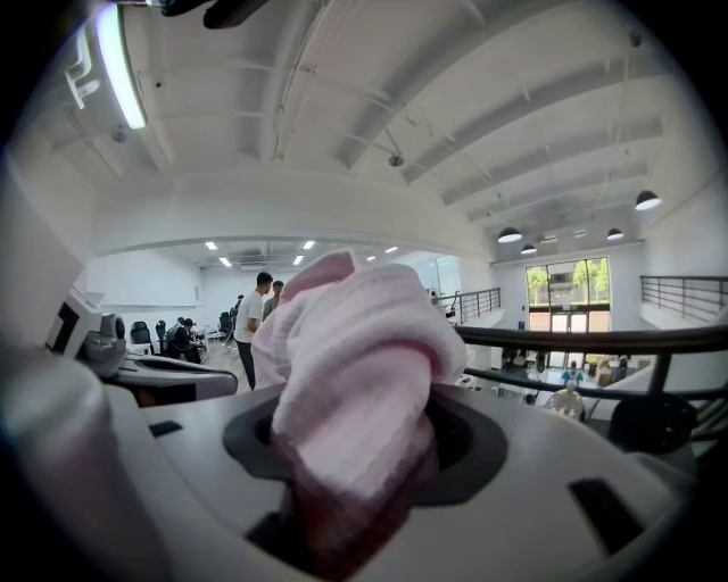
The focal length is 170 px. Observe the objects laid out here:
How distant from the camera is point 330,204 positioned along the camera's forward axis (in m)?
2.509

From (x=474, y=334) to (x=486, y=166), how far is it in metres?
4.022

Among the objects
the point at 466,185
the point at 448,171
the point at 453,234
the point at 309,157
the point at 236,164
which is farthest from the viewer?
the point at 453,234

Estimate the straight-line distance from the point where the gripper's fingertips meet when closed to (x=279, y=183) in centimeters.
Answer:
285.5

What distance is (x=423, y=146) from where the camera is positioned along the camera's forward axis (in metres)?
2.375

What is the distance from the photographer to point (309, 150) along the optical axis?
2079mm

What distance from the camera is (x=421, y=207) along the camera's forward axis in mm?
3652

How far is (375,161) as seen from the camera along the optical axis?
8.467 ft

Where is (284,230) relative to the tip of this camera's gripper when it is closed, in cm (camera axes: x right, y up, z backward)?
(-109.0, 90.8, -201.3)

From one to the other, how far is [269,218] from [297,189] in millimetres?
657

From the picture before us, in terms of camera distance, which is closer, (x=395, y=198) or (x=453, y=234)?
(x=395, y=198)

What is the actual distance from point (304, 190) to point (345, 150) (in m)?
0.957

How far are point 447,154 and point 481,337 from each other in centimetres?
329.8

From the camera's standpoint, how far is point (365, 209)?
9.372 ft

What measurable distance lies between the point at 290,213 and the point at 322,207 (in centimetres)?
50.9

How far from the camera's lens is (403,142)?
2294 millimetres

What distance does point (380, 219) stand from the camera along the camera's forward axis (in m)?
3.012

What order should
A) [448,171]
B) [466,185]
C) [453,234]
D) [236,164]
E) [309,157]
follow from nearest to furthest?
1. [236,164]
2. [309,157]
3. [448,171]
4. [466,185]
5. [453,234]

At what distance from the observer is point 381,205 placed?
305.5cm

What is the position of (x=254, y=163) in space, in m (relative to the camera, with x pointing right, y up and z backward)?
(-1.610, 1.879, -1.856)

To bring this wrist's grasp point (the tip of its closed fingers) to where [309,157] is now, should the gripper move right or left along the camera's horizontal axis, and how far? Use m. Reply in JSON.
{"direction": "left", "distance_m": 0.879}

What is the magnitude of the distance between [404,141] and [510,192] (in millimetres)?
3149

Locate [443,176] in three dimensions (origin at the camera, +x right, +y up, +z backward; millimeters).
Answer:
(1700, 2573, -3168)

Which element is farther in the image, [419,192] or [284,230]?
[419,192]

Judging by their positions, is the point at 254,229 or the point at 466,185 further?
the point at 466,185

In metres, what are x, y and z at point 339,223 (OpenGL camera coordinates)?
(-0.416, 1.103, -2.574)
